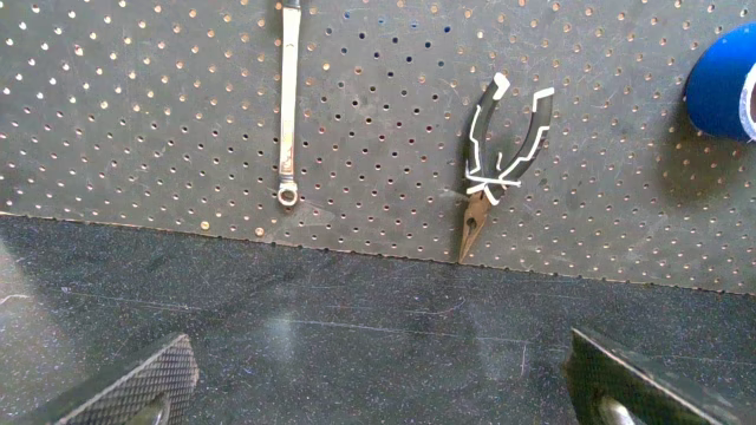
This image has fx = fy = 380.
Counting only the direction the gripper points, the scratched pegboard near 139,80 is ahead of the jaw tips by 247 millimeters.
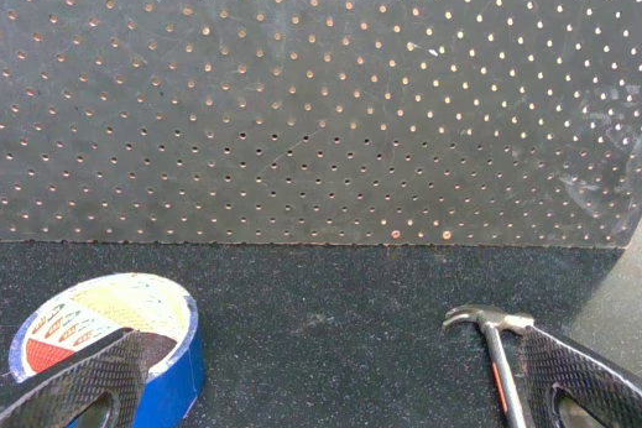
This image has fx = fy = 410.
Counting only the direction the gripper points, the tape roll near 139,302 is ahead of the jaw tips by 123 millimeters.
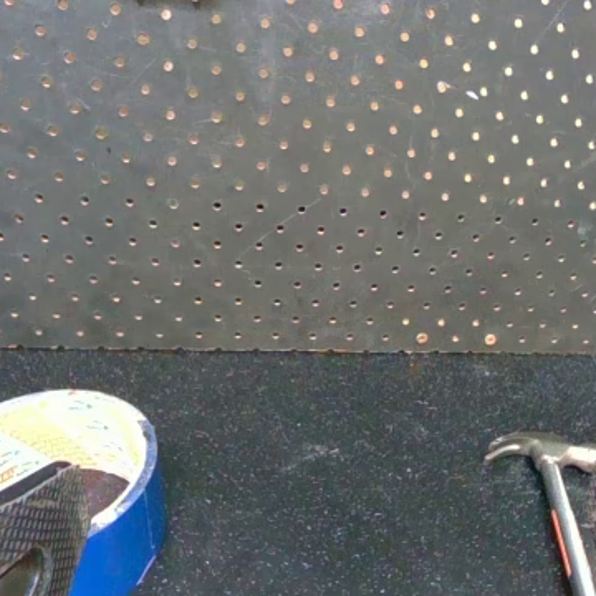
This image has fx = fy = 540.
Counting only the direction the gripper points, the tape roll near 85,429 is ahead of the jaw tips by 123 millimeters.
